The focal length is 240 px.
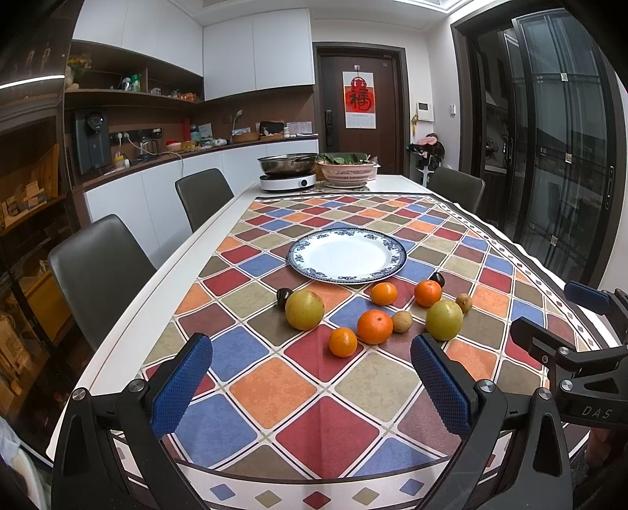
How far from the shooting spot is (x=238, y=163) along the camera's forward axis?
1.991 metres

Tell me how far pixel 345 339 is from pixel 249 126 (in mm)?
2421

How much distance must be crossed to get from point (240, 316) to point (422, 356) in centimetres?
27.4

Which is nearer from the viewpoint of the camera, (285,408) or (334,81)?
(285,408)

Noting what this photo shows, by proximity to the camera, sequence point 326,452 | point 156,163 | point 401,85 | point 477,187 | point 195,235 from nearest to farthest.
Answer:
point 326,452 → point 195,235 → point 477,187 → point 156,163 → point 401,85

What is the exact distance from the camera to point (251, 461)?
0.151 m

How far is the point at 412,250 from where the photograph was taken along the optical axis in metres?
0.462

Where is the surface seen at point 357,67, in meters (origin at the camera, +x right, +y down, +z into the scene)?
(0.491, -2.132, 1.898)

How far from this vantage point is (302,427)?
18.3 cm

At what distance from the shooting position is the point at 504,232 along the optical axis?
54.69 inches

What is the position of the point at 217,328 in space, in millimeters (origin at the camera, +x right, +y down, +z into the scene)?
(-126, 84, 301)

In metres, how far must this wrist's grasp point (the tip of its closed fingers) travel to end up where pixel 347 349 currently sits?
0.129

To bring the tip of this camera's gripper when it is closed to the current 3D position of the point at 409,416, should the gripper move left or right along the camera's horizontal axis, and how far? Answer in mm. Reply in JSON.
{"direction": "right", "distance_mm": 91}

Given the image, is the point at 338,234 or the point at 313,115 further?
the point at 313,115

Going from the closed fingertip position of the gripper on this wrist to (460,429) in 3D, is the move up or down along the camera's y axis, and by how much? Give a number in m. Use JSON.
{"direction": "down", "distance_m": 0.018}

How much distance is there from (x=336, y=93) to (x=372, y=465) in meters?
2.770

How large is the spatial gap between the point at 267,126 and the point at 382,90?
130.9cm

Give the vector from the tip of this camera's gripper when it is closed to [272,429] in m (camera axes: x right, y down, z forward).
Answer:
(-0.035, 0.113, 0.051)

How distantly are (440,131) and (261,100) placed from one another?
1.807 metres

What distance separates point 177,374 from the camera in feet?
0.244

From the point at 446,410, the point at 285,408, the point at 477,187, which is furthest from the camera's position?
the point at 477,187

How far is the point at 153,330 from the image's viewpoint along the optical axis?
29.4cm

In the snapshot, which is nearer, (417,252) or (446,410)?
(446,410)

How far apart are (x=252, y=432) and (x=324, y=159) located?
1.082 meters

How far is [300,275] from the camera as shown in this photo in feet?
1.336

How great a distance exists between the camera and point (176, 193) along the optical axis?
1248mm

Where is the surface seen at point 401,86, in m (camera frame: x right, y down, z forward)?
(0.945, -1.900, 1.889)
